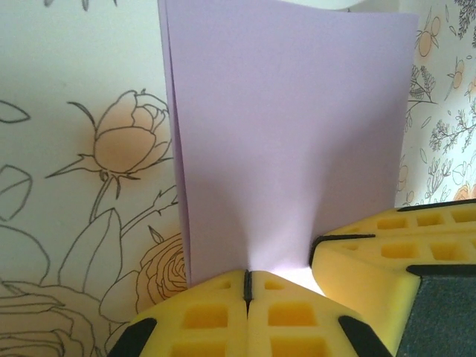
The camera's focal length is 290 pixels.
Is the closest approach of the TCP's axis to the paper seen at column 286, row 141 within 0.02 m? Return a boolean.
false
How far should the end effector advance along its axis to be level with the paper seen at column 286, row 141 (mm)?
18
